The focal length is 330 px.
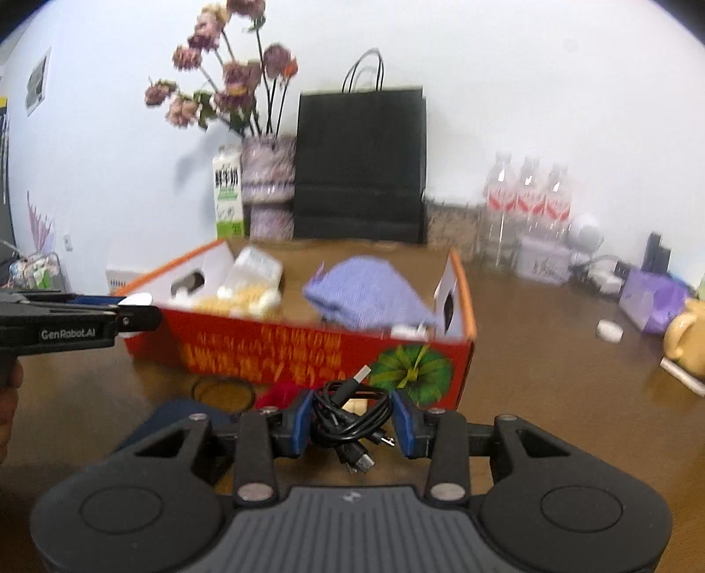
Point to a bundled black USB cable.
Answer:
(352,414)

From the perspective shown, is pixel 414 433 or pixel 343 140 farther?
pixel 343 140

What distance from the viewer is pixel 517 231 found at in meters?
0.56

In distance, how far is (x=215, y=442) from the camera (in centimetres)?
8.4

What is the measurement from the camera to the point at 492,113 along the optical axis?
551 millimetres

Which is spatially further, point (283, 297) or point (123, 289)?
point (283, 297)

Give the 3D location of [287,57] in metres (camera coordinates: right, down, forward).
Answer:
(-0.122, -0.485, 0.460)

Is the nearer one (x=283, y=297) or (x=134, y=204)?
(x=283, y=297)

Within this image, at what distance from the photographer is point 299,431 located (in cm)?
9.6

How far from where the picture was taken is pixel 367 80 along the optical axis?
0.59 meters

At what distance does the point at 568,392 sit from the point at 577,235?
456 mm

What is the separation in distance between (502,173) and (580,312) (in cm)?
32.8

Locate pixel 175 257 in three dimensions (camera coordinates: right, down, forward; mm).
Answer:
(-597, -204, 973)

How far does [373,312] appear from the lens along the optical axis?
0.30 meters

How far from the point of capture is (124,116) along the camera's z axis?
0.79 metres

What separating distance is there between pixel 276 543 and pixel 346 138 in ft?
2.14

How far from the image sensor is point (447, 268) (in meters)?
0.41

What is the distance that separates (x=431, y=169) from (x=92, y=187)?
132.9 centimetres
